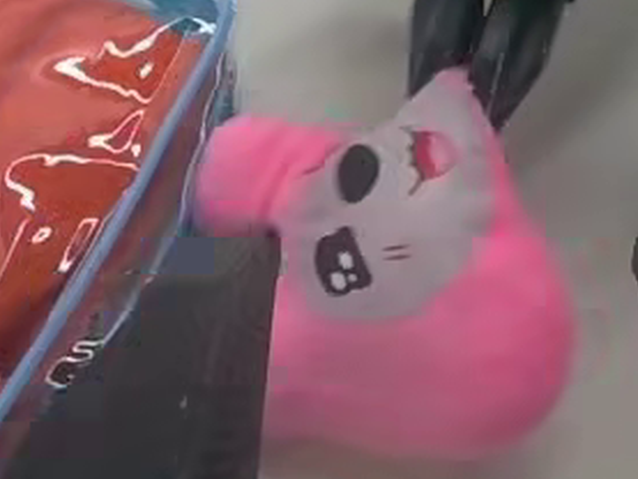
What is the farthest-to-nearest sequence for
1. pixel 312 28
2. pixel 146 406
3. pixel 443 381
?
pixel 312 28, pixel 443 381, pixel 146 406

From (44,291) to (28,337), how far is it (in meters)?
0.01

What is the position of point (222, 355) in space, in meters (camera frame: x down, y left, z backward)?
(0.009, 0.008, -0.075)

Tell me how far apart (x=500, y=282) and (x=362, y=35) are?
0.11 metres

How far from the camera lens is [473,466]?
0.20 metres

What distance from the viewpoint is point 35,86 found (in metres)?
0.24

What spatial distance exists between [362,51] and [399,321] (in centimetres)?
10.7

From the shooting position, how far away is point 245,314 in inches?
3.34

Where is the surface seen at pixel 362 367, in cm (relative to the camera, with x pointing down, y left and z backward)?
(2.8, -1.0, -20.1)

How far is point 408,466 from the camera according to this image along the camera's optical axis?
203 mm

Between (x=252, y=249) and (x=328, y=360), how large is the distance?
11.7cm

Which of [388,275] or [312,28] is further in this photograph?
[312,28]

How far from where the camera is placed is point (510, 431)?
0.20 m

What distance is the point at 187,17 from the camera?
0.26m

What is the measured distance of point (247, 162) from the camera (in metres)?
0.23

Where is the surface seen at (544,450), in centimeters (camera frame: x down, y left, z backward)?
(4.8, -5.1, -20.4)

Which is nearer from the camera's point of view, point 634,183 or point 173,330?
point 173,330

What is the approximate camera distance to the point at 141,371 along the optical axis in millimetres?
71

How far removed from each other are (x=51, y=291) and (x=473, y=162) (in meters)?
0.10

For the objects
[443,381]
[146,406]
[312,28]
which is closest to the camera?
[146,406]

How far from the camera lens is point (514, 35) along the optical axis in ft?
0.76

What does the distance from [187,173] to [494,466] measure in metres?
0.11

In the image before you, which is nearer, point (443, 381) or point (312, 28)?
point (443, 381)
